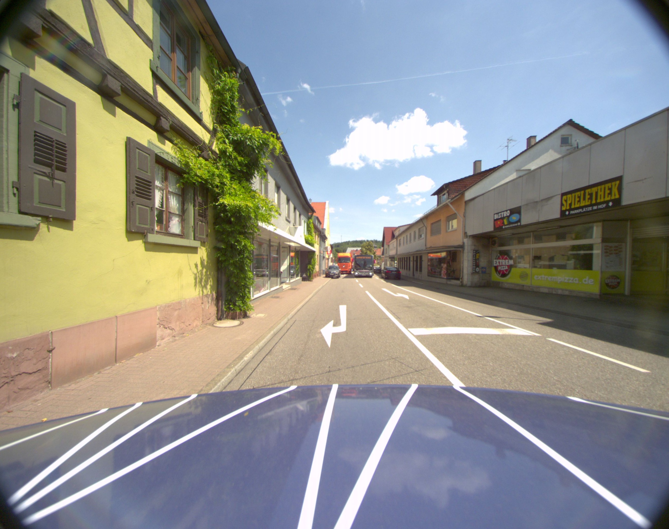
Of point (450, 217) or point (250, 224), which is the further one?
point (450, 217)

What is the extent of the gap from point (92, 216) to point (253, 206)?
10.0 feet

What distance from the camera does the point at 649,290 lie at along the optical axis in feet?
31.4

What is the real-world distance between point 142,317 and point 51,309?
4.14ft

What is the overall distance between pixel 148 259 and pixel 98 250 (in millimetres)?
808

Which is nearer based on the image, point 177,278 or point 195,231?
point 177,278

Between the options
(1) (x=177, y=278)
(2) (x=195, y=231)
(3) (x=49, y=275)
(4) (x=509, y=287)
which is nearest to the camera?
(3) (x=49, y=275)

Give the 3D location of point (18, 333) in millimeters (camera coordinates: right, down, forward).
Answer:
(-3264, 686, 2418)

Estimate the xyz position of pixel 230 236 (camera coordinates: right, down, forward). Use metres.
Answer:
(-2.56, -0.75, 5.69)

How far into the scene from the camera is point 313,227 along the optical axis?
77.3ft

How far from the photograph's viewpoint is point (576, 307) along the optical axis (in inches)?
343

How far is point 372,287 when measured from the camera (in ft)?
57.6

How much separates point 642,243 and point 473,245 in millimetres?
7485

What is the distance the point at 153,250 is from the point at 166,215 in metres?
0.99

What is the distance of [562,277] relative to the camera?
11082 millimetres

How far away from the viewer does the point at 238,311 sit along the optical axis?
6.28 metres

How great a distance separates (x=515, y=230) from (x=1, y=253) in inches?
652

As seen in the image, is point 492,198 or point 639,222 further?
point 492,198

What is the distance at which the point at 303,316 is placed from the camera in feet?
26.4

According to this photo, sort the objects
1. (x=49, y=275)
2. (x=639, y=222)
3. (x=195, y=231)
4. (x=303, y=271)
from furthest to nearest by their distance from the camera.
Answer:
(x=303, y=271), (x=639, y=222), (x=195, y=231), (x=49, y=275)

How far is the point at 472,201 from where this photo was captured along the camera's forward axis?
1611 cm

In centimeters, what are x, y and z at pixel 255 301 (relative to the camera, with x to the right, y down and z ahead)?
(-307, 133, 903)

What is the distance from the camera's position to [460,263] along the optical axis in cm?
1962
